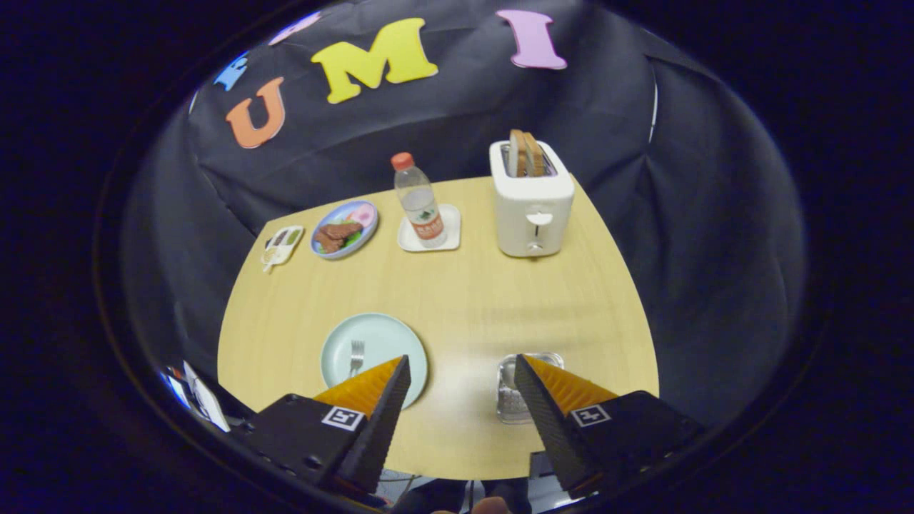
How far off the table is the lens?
It's 36.2 centimeters up.

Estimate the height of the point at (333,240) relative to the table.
Its height is 3.3 centimeters.

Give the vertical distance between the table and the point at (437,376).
Its height is 0.0 centimeters.

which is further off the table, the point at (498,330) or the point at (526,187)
The point at (526,187) is higher.

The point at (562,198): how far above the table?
It's 16.3 centimeters up.

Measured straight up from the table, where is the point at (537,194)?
It's 16.8 centimeters up.

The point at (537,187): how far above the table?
It's 17.1 centimeters up.

